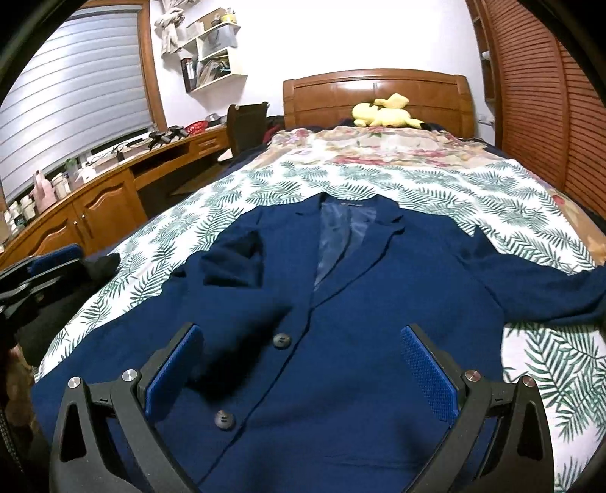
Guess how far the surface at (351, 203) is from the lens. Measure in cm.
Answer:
The surface at (351, 203) sits about 50.8 centimeters away.
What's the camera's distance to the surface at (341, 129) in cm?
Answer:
I'd estimate 126.8 centimeters.
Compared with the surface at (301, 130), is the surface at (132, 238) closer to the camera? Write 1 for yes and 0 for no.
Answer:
1
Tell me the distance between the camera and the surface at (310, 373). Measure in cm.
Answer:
I'd estimate 20.9 centimeters.
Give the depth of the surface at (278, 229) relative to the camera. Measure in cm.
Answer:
Around 45.4 centimeters.
